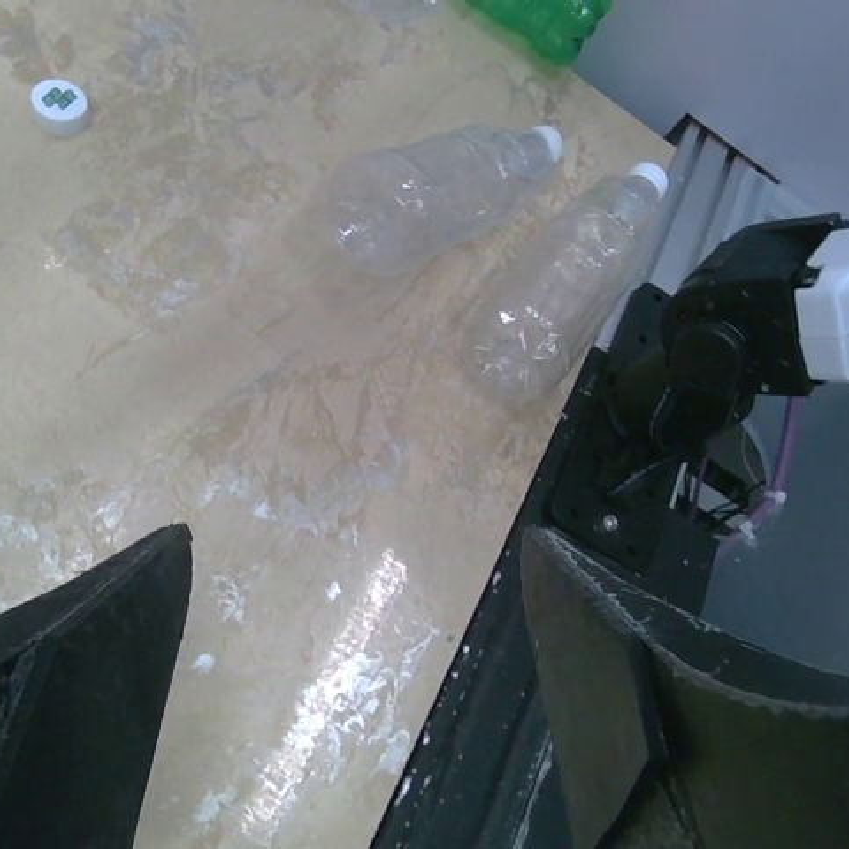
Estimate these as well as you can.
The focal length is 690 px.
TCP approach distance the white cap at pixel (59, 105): 306 mm.
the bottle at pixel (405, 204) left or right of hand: Right.
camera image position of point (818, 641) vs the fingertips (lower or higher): Lower.
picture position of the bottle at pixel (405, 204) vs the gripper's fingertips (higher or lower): Higher.
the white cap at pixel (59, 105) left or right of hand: Left.
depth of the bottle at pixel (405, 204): 344 mm.
